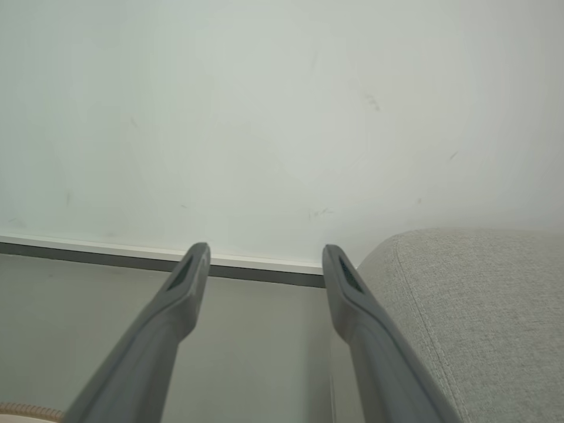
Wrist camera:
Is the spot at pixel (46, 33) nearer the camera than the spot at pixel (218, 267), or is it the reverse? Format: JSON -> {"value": "spot at pixel (46, 33)"}
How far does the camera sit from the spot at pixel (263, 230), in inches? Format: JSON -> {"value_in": 25.1}
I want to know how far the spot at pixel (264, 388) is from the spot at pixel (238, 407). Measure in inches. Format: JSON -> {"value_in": 2.1}
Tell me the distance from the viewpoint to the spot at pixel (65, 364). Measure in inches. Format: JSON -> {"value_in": 19.3}
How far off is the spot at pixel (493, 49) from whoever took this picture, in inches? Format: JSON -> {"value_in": 17.4}
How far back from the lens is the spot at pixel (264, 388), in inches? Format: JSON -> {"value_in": 19.1}
